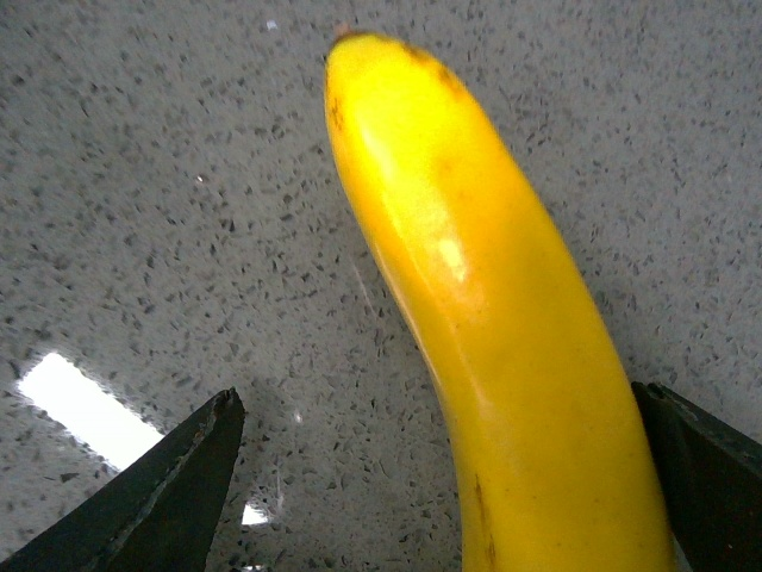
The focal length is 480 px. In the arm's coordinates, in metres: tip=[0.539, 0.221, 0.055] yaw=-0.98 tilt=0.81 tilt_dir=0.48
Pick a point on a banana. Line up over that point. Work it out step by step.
Banana: at (476, 310)
Where the gripper would land: (402, 402)
Error right in the picture ≈ 0.007 m
Error up in the picture ≈ 0.014 m
Picture right, in the arm's axes = (cos(yaw), sin(yaw)) = (cos(-0.98), sin(-0.98)) = (0.557, -0.830)
Picture up, in the arm's axes = (-sin(yaw), cos(yaw)) = (0.830, 0.557)
Move = error right × picture right + error up × picture up = 0.007 × (0.557, -0.830) + 0.014 × (0.830, 0.557) = (0.016, 0.002) m
Goal = tip + move = (0.539, 0.221) + (0.016, 0.002) = (0.555, 0.223) m
Length of the move = √(0.016² + 0.002²) = 0.016 m
Lined up already (within 0.02 m)? 0.016 < 0.02, so yes
